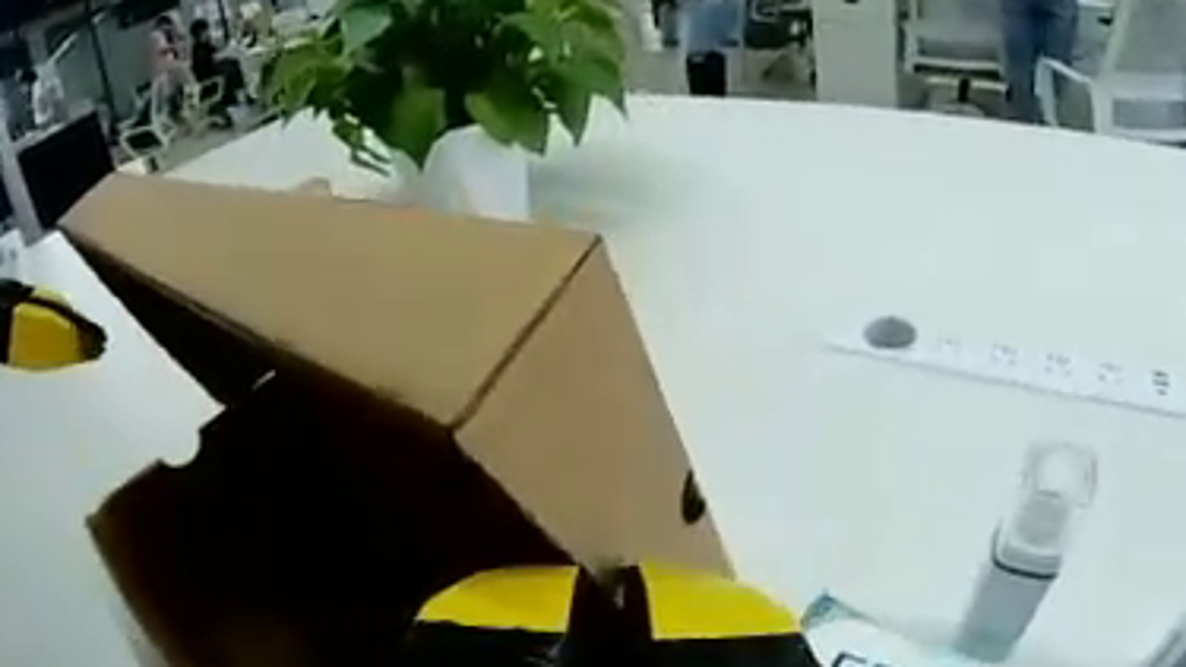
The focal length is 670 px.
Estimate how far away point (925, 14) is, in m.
2.75
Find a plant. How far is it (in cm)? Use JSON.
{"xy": [491, 45], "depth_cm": 62.0}
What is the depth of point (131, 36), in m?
4.94
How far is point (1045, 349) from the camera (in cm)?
40.6
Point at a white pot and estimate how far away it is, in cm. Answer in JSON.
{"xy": [475, 178], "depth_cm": 68.5}
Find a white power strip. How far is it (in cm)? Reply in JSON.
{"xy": [890, 339], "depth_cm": 45.2}
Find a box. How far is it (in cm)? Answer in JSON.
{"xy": [330, 494], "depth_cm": 33.2}
